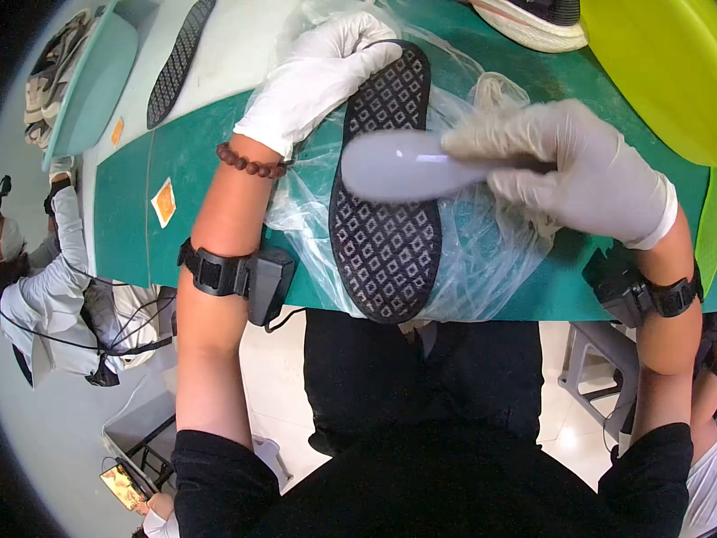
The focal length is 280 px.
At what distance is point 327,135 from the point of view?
0.220 m

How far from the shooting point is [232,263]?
0.216 metres

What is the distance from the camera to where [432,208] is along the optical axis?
8.10 inches

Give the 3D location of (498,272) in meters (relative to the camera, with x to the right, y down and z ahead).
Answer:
(0.114, 0.003, 0.204)

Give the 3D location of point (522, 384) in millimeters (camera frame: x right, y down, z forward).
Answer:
(244, 178, 336)

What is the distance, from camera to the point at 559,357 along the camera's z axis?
2.823 ft

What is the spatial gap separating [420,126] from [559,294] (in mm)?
189

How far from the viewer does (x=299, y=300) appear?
0.256m

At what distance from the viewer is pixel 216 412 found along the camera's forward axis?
0.645 feet

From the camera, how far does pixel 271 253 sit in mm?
218

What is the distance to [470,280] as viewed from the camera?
0.211m

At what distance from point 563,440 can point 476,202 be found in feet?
4.836

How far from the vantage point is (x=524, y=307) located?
8.05 inches

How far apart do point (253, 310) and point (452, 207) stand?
188mm

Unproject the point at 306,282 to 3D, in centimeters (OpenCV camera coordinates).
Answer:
(-4.8, 1.3, 25.0)

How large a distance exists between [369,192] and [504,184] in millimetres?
94
